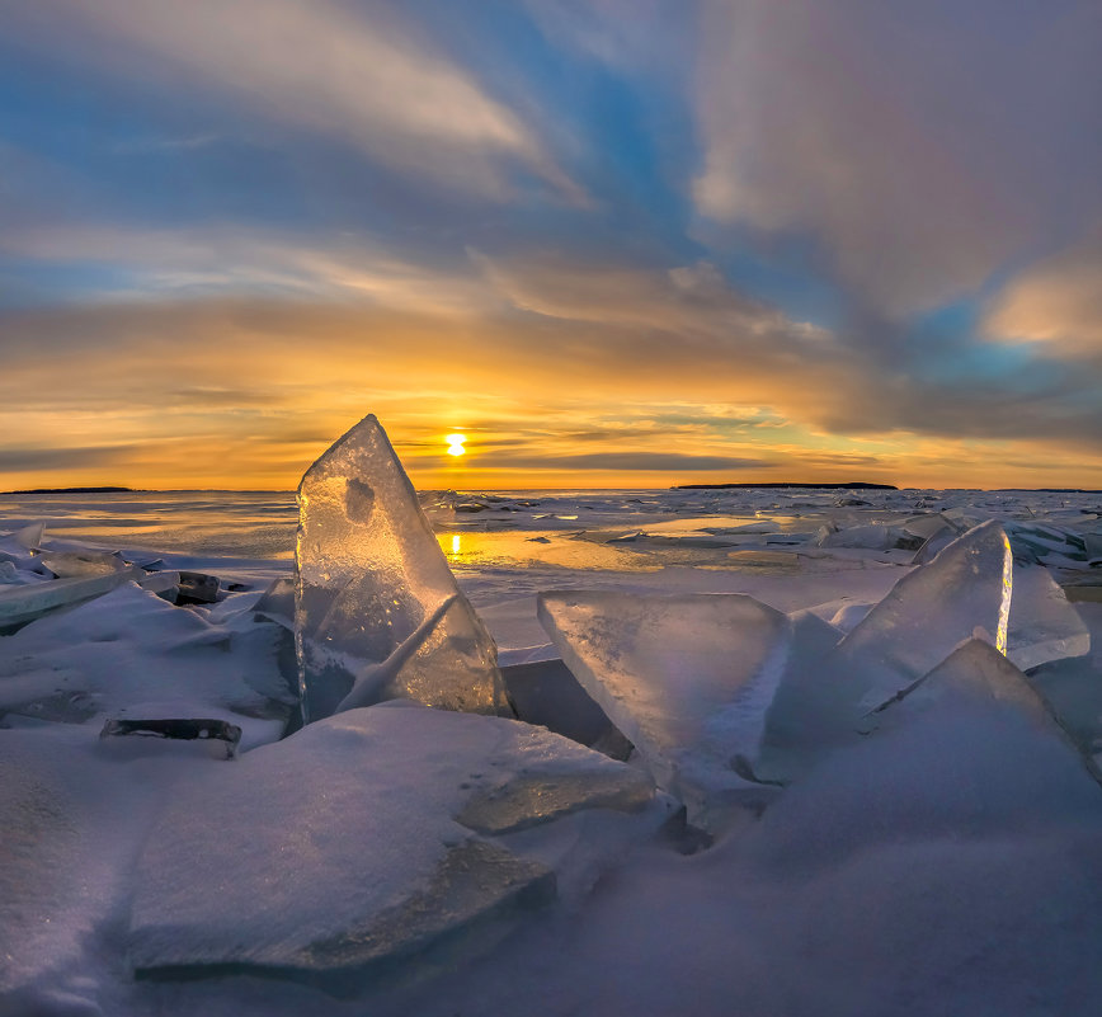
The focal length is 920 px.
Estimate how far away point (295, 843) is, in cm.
123.3
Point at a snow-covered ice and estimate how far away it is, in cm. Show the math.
Position in the image: (678, 679)
Edges: (569, 591), (759, 789)
Apparent span = √((759 - 569)² + (789 - 591)²) = 274 px
Real span ≈ 50.4 cm
Distance = focal length · real span / apparent span = 920 · 50.4 / 274 = 169.2 cm
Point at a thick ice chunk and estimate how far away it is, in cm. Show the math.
Position in the image: (363, 839)
Edges: (135, 904), (645, 775)
Apparent span = √((645 - 135)² + (904 - 775)²) = 526 px
Real span ≈ 72.2 cm
Distance = focal length · real span / apparent span = 920 · 72.2 / 526 = 126.3 cm
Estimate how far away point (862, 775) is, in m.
1.402
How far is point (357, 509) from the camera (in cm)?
202.4
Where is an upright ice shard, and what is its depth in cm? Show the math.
Position in the image: (381, 592)
Edges: (333, 445), (427, 704)
Apparent span = √((427 - 333)² + (704 - 445)²) = 276 px
Real span ≈ 59.4 cm
Distance = focal length · real span / apparent span = 920 · 59.4 / 276 = 198.0 cm
